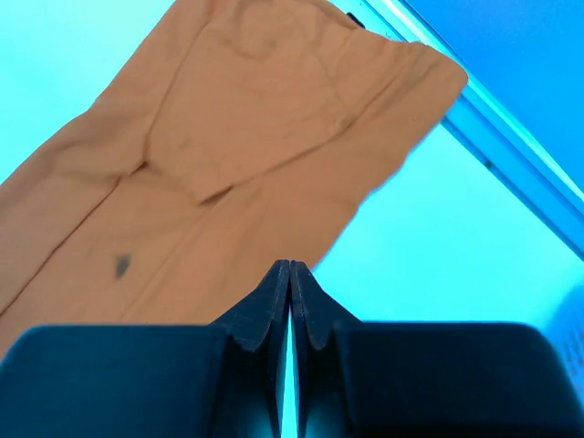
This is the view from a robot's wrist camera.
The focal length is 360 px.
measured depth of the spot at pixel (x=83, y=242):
29.6 centimeters
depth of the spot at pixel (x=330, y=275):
32.0 centimeters
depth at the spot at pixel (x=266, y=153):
31.0 centimeters
